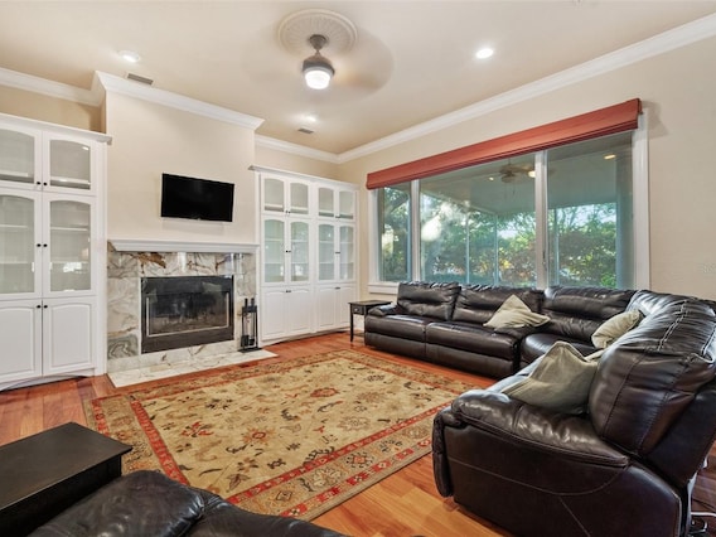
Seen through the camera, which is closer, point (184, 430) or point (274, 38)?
point (184, 430)

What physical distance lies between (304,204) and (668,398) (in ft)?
16.0

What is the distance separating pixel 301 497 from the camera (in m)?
1.70

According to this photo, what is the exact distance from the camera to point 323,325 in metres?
5.58

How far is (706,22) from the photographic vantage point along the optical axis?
9.99 ft

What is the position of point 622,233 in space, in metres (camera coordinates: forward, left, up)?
(3.65, -2.62, 0.35)

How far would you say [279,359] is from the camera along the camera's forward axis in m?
4.17

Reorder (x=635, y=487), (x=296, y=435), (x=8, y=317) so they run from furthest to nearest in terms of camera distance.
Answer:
(x=8, y=317) → (x=296, y=435) → (x=635, y=487)

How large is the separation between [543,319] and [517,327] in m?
0.28

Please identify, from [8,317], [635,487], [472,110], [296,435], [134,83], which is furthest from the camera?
[472,110]

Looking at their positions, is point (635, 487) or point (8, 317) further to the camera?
point (8, 317)

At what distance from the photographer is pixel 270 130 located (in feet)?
17.1

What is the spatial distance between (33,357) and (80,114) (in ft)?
8.83

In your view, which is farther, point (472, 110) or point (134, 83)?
point (472, 110)

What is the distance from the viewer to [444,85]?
4003 millimetres

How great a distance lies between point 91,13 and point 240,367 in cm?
343

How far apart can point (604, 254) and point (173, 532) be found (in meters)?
4.26

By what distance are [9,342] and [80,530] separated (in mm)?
3266

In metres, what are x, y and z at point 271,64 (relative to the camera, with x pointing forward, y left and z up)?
(3.47, 0.87, 2.04)

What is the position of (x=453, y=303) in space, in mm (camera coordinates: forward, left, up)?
(4511, -1187, -438)

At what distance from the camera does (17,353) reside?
307 centimetres

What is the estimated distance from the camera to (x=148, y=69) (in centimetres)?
348

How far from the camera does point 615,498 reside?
3.92ft
